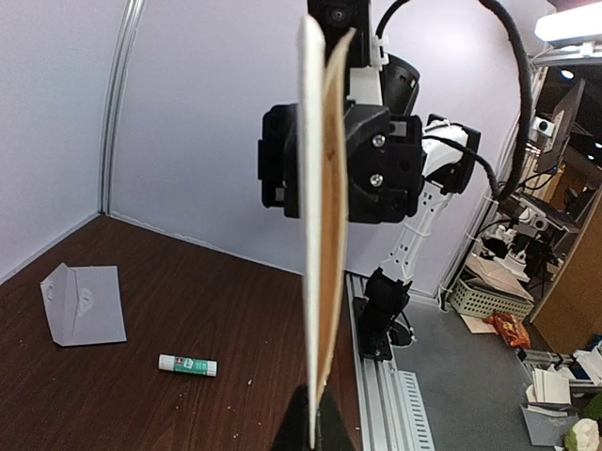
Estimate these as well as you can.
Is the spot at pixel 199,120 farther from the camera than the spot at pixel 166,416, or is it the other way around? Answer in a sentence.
My answer is the spot at pixel 199,120.

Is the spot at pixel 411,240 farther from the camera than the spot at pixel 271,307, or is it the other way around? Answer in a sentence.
My answer is the spot at pixel 271,307.

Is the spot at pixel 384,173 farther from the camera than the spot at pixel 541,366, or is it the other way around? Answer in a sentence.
My answer is the spot at pixel 541,366.

